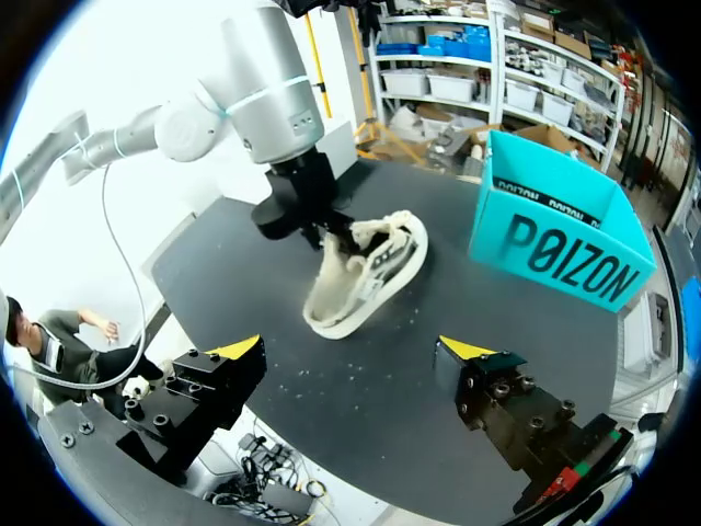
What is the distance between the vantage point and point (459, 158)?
1.52 meters

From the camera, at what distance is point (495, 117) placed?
4.788ft

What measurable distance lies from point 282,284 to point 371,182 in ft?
1.15

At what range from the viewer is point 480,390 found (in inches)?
2.51

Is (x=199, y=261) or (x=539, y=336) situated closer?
(x=539, y=336)

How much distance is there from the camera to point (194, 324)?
0.39 m

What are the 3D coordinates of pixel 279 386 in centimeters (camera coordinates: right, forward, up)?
(-10.8, 29.9, -18.8)

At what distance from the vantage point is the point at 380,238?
36.7 centimetres

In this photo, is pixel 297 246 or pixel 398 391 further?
pixel 297 246

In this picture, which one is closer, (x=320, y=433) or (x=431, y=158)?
(x=320, y=433)

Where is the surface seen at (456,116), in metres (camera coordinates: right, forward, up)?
(1.084, 1.893, 1.501)

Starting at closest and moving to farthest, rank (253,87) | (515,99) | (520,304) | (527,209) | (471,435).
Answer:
1. (253,87)
2. (471,435)
3. (527,209)
4. (520,304)
5. (515,99)

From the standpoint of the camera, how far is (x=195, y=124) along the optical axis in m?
0.18

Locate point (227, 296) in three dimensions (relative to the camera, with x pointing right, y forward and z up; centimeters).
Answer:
(-25.6, 42.3, -7.3)

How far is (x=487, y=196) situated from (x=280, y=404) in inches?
16.71

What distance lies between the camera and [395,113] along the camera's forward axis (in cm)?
222.7

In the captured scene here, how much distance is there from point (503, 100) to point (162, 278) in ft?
8.09

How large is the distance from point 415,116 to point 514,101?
3.666 ft

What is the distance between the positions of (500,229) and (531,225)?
0.06 meters

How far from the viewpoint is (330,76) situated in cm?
177.1

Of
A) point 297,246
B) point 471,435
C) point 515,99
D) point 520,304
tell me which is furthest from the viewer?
point 515,99

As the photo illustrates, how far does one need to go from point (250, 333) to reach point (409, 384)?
0.27 m

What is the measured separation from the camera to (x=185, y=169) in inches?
44.09
